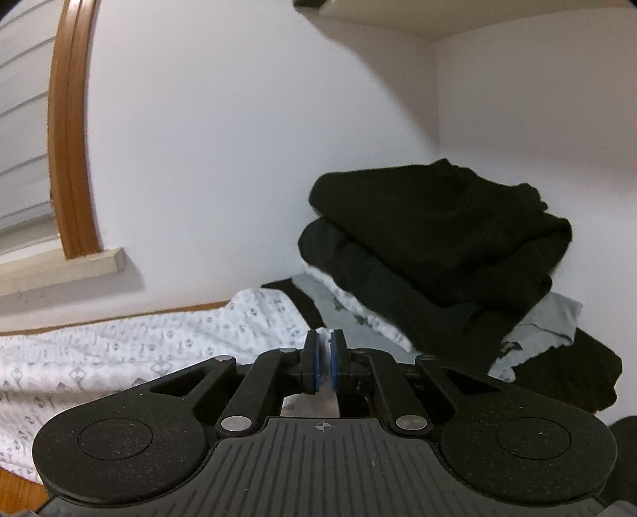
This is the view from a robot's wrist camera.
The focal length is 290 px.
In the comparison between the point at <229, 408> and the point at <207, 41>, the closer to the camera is the point at <229, 408>.
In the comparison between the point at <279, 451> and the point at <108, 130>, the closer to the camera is the point at <279, 451>.
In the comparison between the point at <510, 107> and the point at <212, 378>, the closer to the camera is the point at <212, 378>.
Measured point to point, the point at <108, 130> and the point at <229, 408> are 445 mm apart.
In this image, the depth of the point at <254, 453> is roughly 44 mm.
